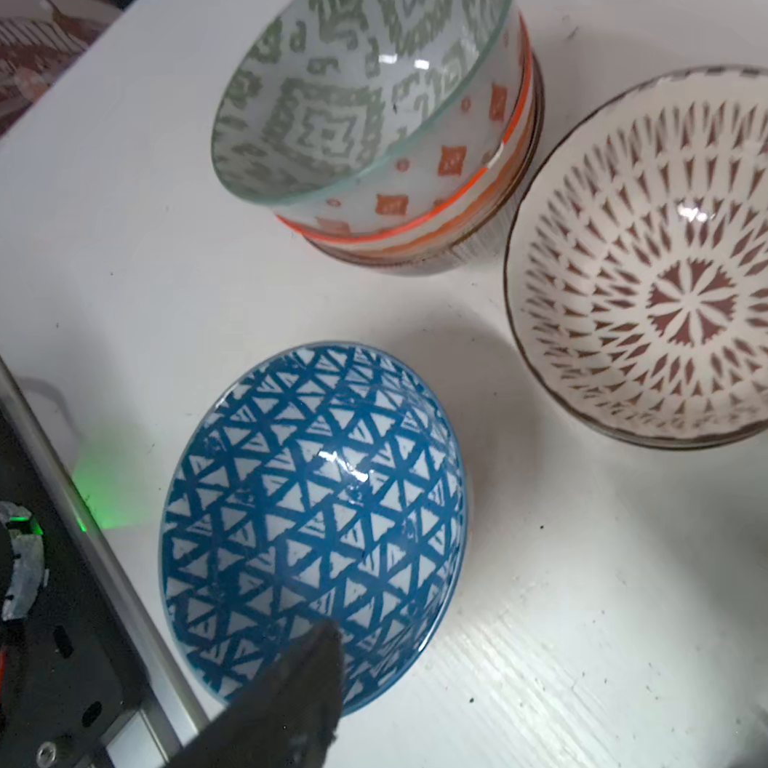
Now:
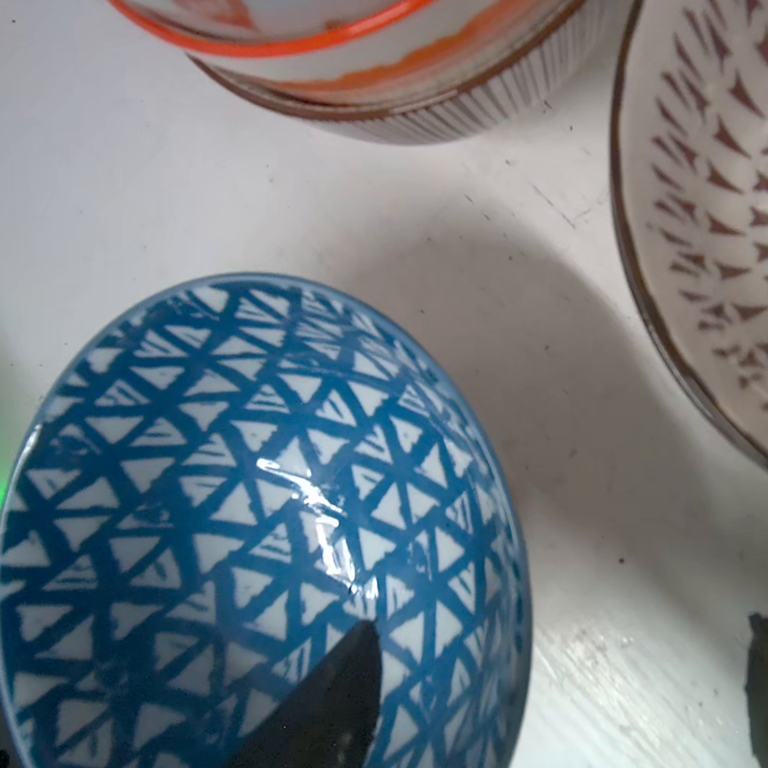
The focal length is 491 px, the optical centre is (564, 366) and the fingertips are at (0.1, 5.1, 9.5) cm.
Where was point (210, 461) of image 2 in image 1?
[280, 466]
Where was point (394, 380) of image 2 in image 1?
[399, 409]
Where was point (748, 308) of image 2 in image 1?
[586, 352]
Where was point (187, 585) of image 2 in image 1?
[259, 546]
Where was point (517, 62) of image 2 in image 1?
[466, 239]
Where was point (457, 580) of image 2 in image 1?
[434, 539]
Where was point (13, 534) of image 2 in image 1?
[175, 494]
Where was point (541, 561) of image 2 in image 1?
[490, 533]
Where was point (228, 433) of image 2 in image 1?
[293, 448]
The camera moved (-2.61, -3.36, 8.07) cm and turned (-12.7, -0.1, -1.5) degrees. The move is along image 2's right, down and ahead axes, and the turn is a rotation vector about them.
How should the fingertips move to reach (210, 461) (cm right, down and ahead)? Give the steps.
Match in image 1: (280, 466)
Lens distortion: small
Corrected for the turn = (280, 466) rotated by (12.7, 0.1, 1.5) degrees = (285, 349)
Parallax in y = 349 - 461 = -112 px
Pixels from centre = 349 - 366 = -17 px
Depth = (focal length × move down - pixels from centre × move ahead) / parallax = (491 × (-3.36) - (-17) × 8.07) / (-112) = (-1649.76 - (-137.19)) / (-112) = -1512.57 / (-112) = 13.5 cm
Right of the camera ≈ -9.8 cm
Down from the camera ≈ 2.4 cm
From the fingertips = (right, down, depth) - fingertips = (-9.8, 2.4, 13.5) - (0.1, 5.1, 9.5) = (-9.9, -2.7, 4.0) cm
Between the fingers? no
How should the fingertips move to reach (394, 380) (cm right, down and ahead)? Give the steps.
Match in image 1: (399, 409)
Lens distortion: small
Corrected for the turn = (399, 409) rotated by (12.7, 0.1, 1.5) degrees = (399, 295)
Parallax in y = 295 - 380 = -85 px
Pixels from centre = 295 - 366 = -71 px
Depth = (focal length × move down - pixels from centre × move ahead) / parallax = (491 × (-3.36) - (-71) × 8.07) / (-85) = (-1649.76 - (-572.97)) / (-85) = -1076.79 / (-85) = 12.7 cm
Right of the camera = (x - centre x) × depth / focal length = (394 - 564) × 12.7 / 491 = -4.4 cm
Down from the camera = (y - centre y) × depth / focal length = (380 - 366) × 12.7 / 491 = 0.4 cm
From the fingertips = (right, down, depth) - fingertips = (-4.4, 0.4, 12.7) - (0.1, 5.1, 9.5) = (-4.5, -4.7, 3.2) cm
Between the fingers? no
